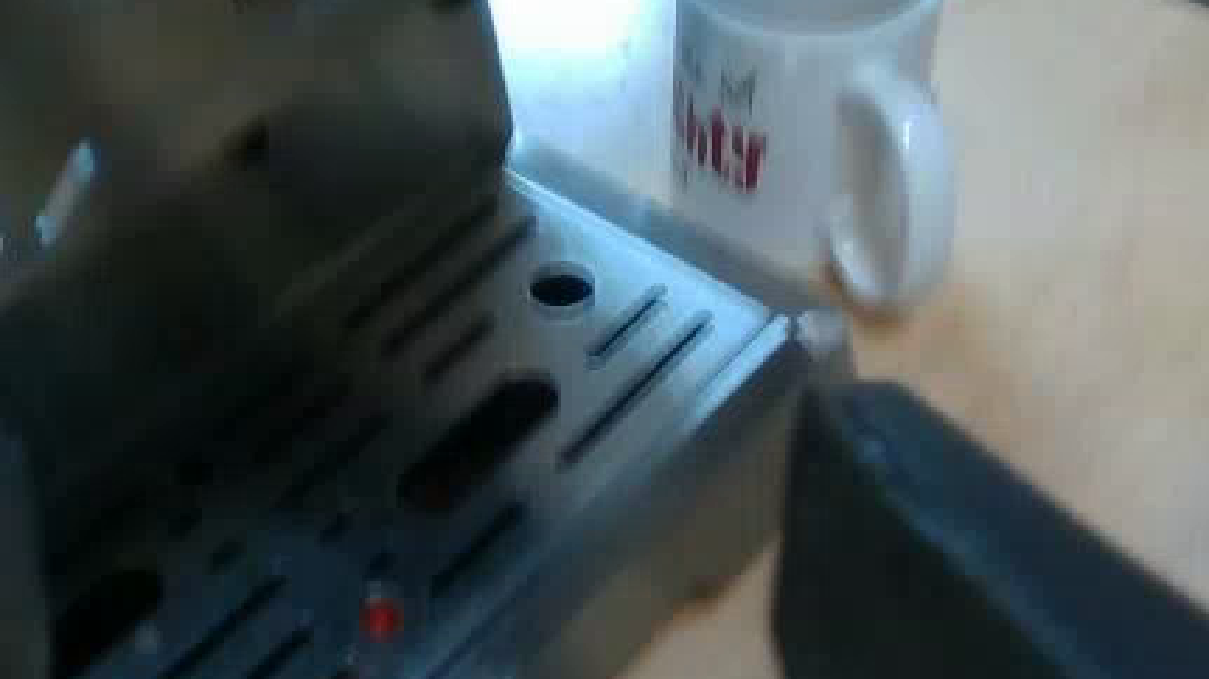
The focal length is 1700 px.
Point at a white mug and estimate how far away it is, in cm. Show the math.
Location: (814, 158)
Opposite edges: (674, 105), (935, 105)
Apparent size = 935 - 674 = 261 px
Physical size ≈ 8.4 cm
Depth = focal length × physical size / apparent size = 1700 × 8.4 / 261 = 54.7 cm
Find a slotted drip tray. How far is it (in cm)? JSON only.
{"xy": [525, 413], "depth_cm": 45.9}
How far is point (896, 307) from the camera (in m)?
0.530
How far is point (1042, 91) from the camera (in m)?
0.622
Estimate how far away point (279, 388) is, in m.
0.470
